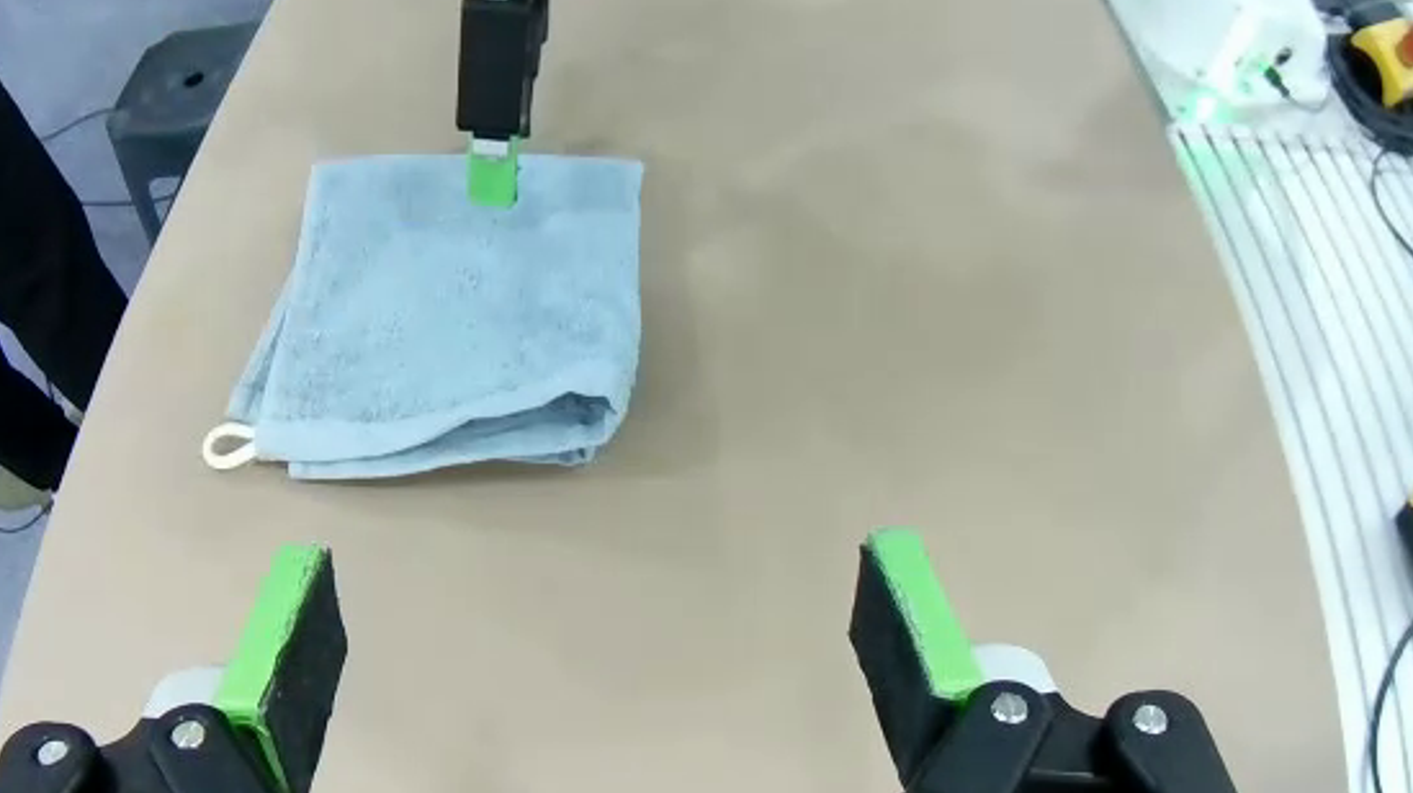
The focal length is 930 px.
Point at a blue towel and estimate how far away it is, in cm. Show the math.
Position in the image: (441, 333)
Edge pixels: (274, 316), (639, 316)
Span in pixels = 639 - 274 = 365 px
Actual span ≈ 18.4 cm
Distance = focal length × actual span / span in pixels = 930 × 18.4 / 365 = 46.9 cm
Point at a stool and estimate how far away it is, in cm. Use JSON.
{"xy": [173, 93], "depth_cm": 133.2}
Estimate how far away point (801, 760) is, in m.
0.31
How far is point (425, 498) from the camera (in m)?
0.39
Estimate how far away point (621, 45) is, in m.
0.56
